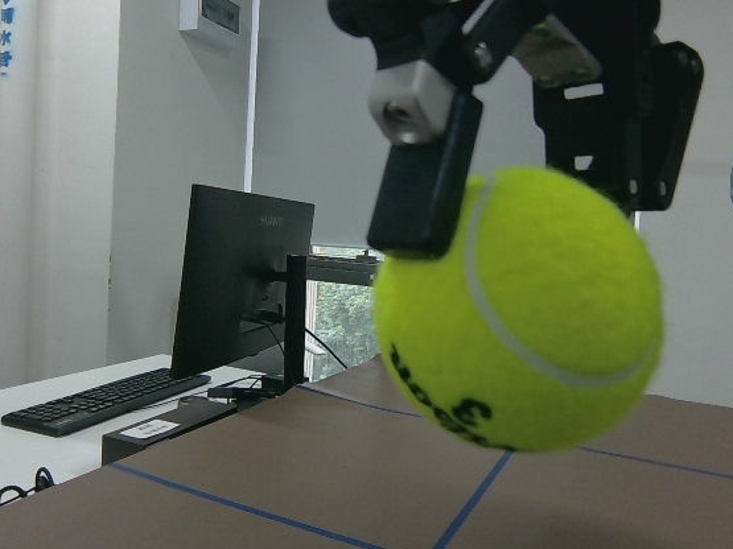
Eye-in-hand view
In this picture, how far from the camera is the point at (24, 341)? I need it in m. A rough figure will do. -> About 2.4 metres from the camera.
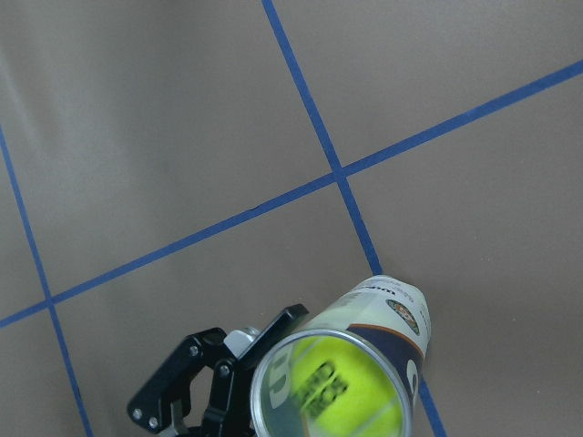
In this picture, how far from the camera is the point at (261, 369)? I need it in m. A rough figure will do. -> About 0.2 metres from the camera.
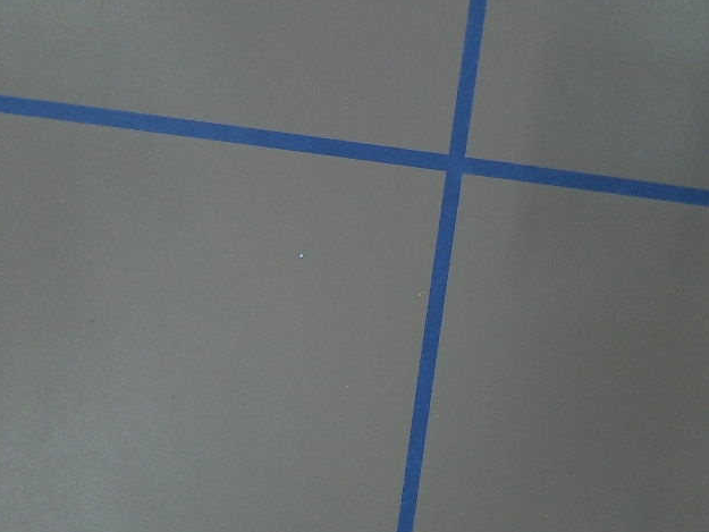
In this picture, how far from the camera is the point at (641, 168)? I need it in m. A rough figure will do. -> About 0.3 metres from the camera.
